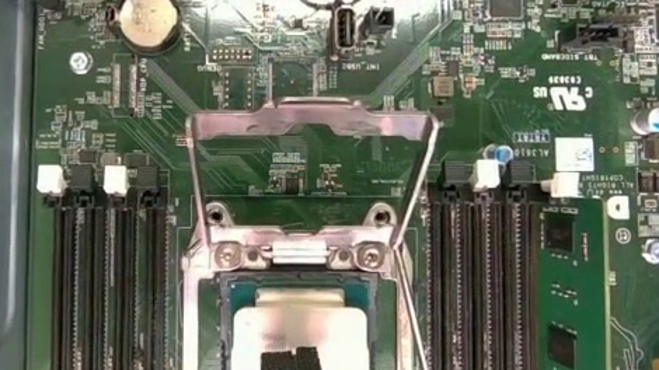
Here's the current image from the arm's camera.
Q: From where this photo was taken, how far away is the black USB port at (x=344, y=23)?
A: 0.179 metres
